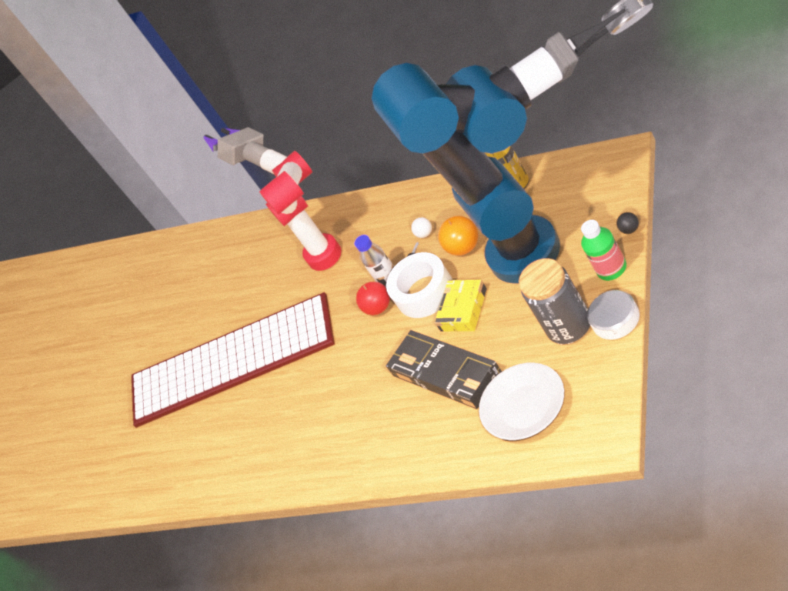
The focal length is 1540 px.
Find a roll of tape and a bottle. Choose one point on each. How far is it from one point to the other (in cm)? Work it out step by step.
Roll of tape: at (412, 274), depth ≈ 289.9 cm
Bottle: at (602, 251), depth ≈ 265.6 cm
Offset across the image ≈ 32.7 cm
Depth offset = 289.9 - 265.6 = 24.3 cm
Straight-line distance = √(offset across the image² + depth offset²) = √(32.7² + 24.3²) = 40.7 cm
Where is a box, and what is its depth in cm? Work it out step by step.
Location: (442, 368)
Edges: (434, 392), (452, 345)
Apparent span = √((452 - 434)² + (392 - 345)²) = 50 px
Real span ≈ 9.1 cm
Distance from the camera = focal length × real span / apparent span = 1540 × 9.1 / 50 = 280.3 cm
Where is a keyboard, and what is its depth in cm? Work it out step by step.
Location: (232, 359)
Edges: (132, 401), (330, 317)
Apparent span = √((330 - 132)² + (401 - 317)²) = 215 px
Real span ≈ 43.3 cm
Distance from the camera = focal length × real span / apparent span = 1540 × 43.3 / 215 = 310.1 cm
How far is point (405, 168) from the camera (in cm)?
421.3
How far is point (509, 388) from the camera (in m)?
2.66
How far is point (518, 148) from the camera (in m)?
4.07
